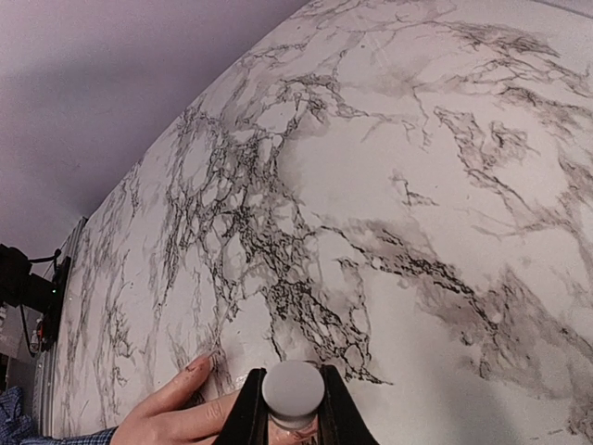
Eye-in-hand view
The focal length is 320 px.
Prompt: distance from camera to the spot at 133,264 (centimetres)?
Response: That's 32.7 cm.

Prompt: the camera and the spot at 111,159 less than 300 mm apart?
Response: no

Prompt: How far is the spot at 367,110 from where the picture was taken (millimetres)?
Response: Somewhere near 222 mm.

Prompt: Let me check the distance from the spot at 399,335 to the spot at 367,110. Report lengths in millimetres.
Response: roughly 161 mm

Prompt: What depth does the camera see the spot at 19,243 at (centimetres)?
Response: 61.2 cm, roughly.

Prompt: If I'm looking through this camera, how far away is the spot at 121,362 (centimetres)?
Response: About 24.7 cm from the camera.

